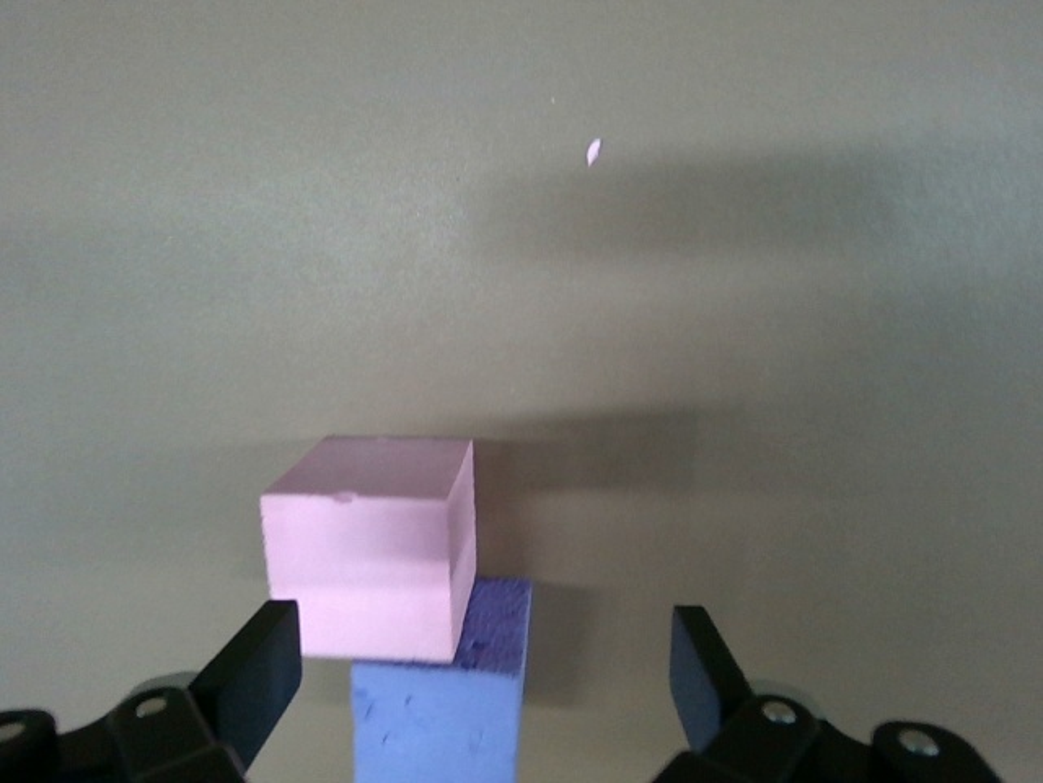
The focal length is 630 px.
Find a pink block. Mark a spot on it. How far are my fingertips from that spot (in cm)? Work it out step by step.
Where the fingertips would meet: at (486, 637), depth: about 16.4 cm
Pink block: at (367, 522), depth: about 20.2 cm
Forward = object depth - fingertip depth = 20.2 - 16.4 = 3.8 cm
Right of the fingertips: about -4.1 cm
Down from the fingertips: about -2.2 cm
Distance = sqrt(forward^2 + right^2 + down^2) = sqrt(3.8^2 + (-4.1)^2 + (-2.2)^2) = 6.0 cm
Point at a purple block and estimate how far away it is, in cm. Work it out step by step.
Pixel: (432, 725)
Edge pixels: (352, 680), (523, 680)
Apparent span = 523 - 352 = 171 px
Real span: about 6.0 cm
Distance from the camera = focal length * real span / apparent span = 630 * 6.0 / 171 = 22.1 cm
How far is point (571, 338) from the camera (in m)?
0.242
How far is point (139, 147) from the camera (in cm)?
23.3
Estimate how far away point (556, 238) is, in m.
0.233
